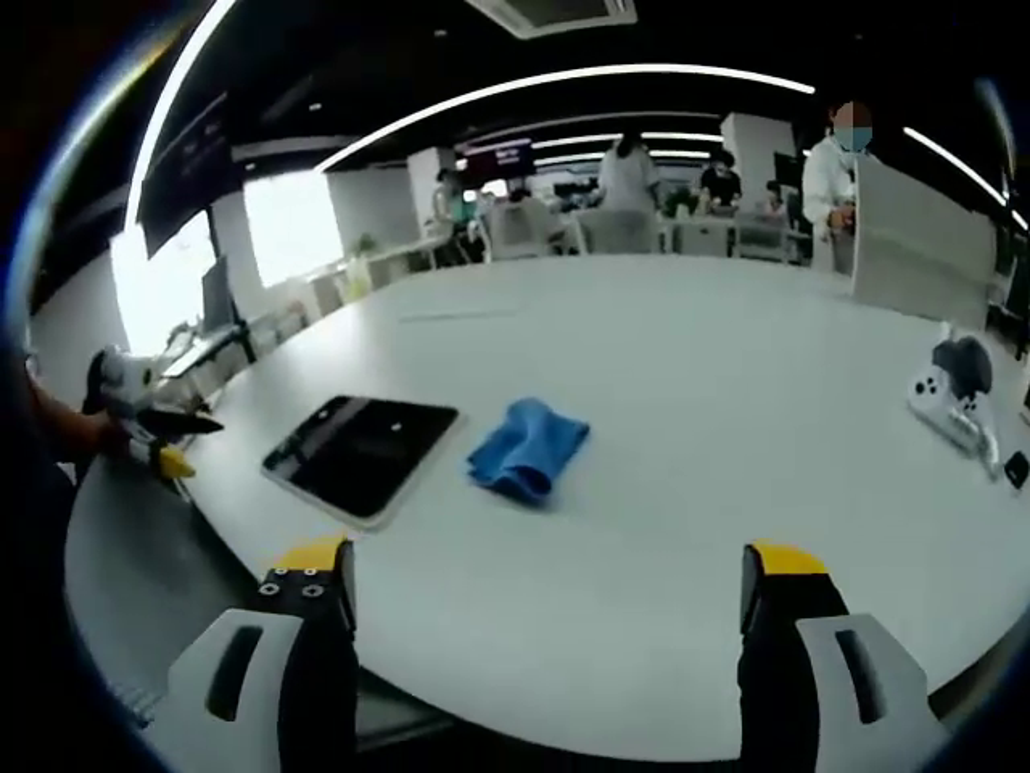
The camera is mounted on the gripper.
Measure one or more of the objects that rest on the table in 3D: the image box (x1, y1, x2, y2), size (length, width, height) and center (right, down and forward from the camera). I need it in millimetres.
blue cloth: [468, 398, 589, 506], [89, 75, 32], [9, 50, 267] mm

